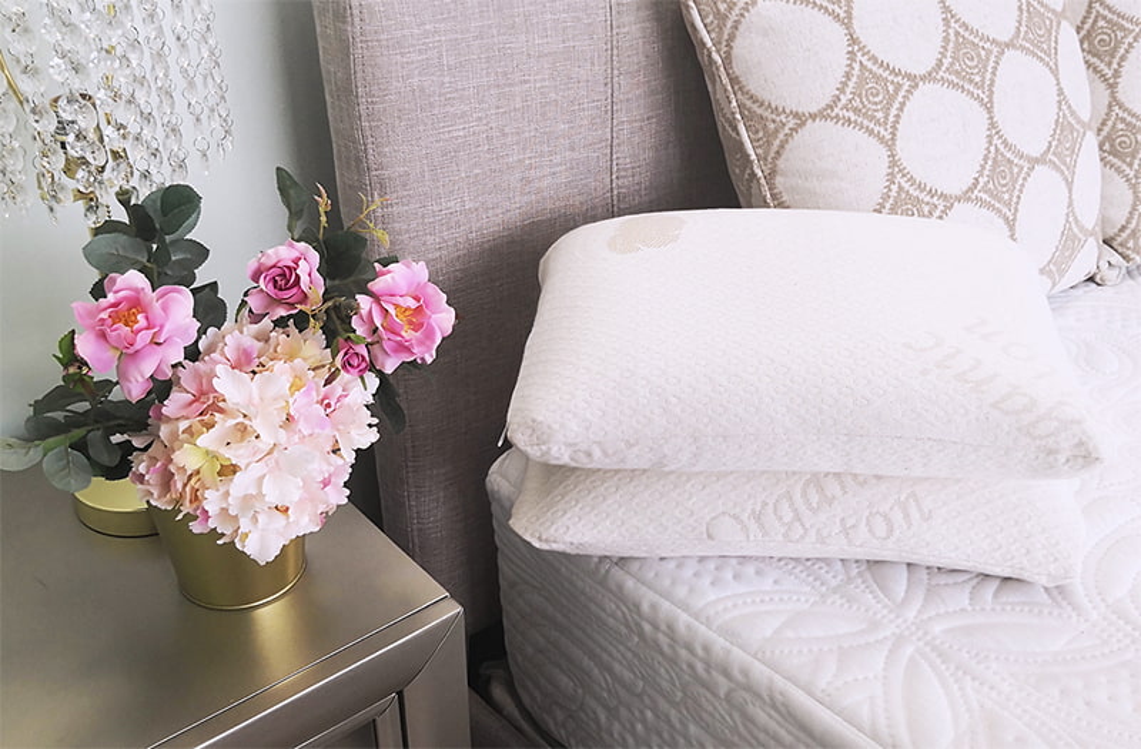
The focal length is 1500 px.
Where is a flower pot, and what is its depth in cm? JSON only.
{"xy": [224, 567], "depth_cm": 131.3}
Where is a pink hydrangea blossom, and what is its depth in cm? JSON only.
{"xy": [257, 437], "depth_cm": 118.3}
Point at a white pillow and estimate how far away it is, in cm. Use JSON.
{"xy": [799, 351], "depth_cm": 129.7}
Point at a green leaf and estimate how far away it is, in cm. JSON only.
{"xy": [293, 200], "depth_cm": 128.7}
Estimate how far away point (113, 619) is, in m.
1.336
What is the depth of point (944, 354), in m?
1.294
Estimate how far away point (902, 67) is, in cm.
162.2
